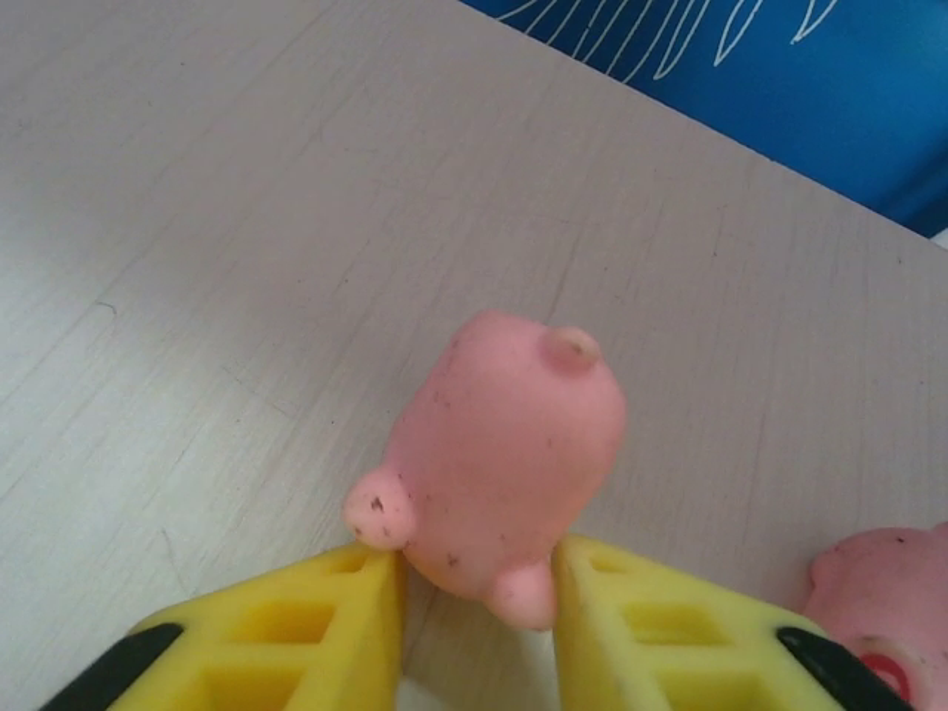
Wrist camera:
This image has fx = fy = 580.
Lining the jaws up with the tilted pig at pixel column 496, row 452 requires a translation of 0 centimeters right and 3 centimeters up.
